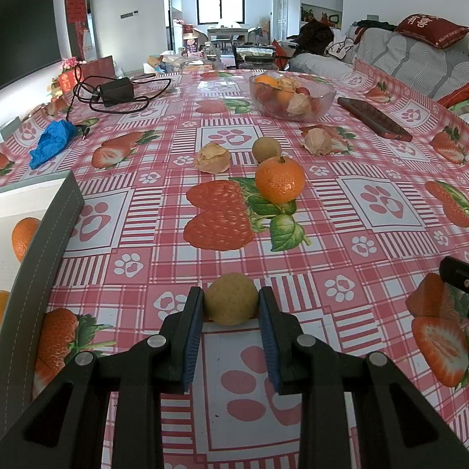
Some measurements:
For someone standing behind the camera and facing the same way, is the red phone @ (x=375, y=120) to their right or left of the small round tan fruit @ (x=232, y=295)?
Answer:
right
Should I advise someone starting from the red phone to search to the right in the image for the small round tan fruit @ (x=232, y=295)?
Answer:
no
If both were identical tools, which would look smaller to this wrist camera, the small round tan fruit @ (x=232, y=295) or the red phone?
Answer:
the red phone
